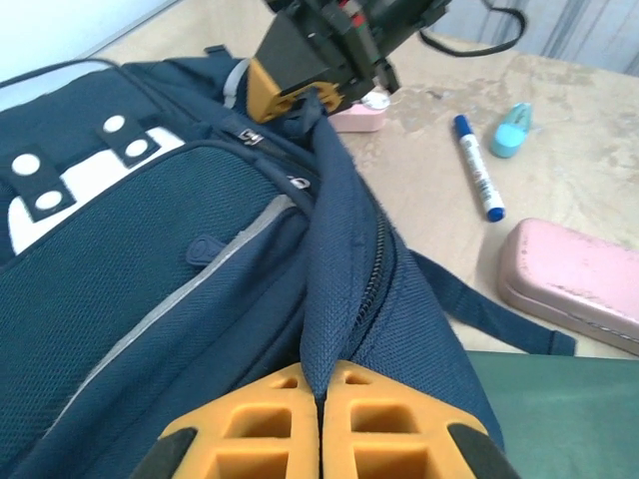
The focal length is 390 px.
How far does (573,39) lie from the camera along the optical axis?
21.44 inches

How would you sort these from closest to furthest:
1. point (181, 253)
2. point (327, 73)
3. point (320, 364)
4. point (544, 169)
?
point (320, 364) < point (181, 253) < point (327, 73) < point (544, 169)

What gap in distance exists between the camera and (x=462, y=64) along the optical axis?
489 millimetres

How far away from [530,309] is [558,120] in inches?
10.33

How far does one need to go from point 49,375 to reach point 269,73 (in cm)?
18.8

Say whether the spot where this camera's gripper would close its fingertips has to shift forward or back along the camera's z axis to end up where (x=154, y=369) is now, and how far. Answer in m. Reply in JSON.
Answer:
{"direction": "forward", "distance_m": 0.045}

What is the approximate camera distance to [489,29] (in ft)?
1.891

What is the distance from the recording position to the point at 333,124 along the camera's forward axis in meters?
0.379

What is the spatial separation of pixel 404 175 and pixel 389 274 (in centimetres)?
25.8

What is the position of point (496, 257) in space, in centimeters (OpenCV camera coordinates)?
(13.9, 1.4, 30.0)

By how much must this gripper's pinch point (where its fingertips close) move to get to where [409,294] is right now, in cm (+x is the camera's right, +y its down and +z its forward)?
(2.5, -1.9, 2.0)

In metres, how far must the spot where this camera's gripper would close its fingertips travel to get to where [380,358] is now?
0.016

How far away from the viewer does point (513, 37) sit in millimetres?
572

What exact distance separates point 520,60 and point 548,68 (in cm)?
3.5

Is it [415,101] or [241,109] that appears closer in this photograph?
[241,109]

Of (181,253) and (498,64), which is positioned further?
(498,64)

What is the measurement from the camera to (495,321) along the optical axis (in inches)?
10.16

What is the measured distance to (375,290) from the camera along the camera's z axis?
0.107 meters

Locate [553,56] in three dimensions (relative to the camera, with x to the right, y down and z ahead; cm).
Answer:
(34.7, -26.8, 56.6)

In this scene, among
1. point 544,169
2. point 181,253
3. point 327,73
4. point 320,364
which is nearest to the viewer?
point 320,364

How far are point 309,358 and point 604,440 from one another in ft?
0.675

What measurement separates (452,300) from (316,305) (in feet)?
0.661

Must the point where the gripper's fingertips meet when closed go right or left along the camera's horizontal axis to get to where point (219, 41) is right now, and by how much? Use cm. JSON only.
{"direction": "left", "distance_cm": 12.7}

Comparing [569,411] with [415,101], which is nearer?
[569,411]

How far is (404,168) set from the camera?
360 mm

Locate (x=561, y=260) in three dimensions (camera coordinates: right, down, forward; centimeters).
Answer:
(16.8, 1.5, 26.5)

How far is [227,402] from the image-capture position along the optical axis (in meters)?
0.072
